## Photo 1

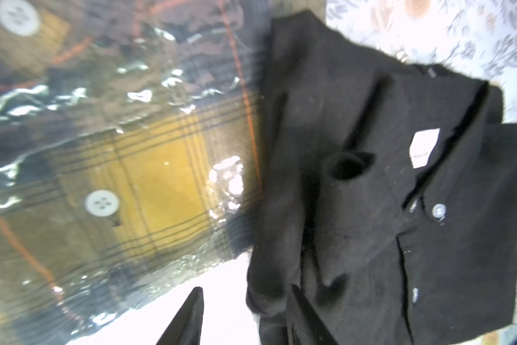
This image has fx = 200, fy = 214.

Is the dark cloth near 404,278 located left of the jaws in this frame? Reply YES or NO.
NO
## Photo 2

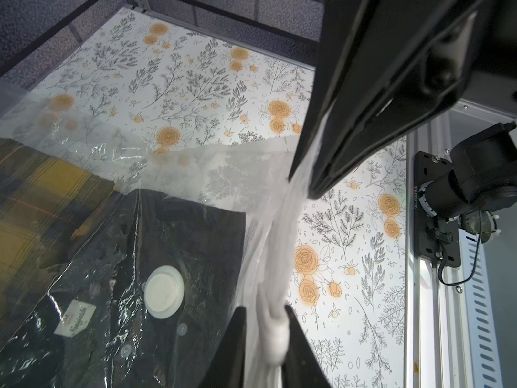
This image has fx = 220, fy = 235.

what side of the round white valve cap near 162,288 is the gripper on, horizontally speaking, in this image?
right
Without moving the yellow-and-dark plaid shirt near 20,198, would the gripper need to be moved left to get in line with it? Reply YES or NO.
YES
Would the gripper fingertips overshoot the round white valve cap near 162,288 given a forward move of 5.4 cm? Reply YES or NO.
NO
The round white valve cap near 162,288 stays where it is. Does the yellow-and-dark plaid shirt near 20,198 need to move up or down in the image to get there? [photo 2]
down
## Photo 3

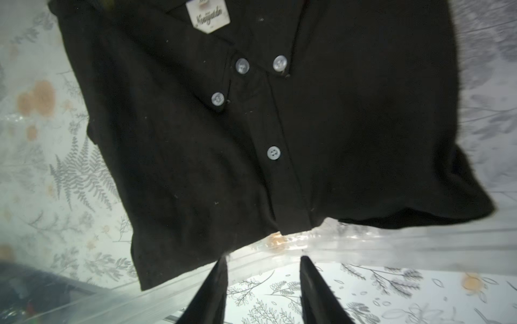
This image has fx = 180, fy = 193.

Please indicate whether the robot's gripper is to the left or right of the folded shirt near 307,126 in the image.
left
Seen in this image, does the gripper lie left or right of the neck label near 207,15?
right
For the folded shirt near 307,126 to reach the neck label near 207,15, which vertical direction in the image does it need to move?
up
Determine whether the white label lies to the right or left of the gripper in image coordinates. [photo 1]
right
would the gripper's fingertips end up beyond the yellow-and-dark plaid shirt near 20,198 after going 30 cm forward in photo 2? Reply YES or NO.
YES
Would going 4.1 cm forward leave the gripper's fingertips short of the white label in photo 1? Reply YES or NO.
YES
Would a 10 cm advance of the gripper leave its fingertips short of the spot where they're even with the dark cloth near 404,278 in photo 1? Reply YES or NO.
NO
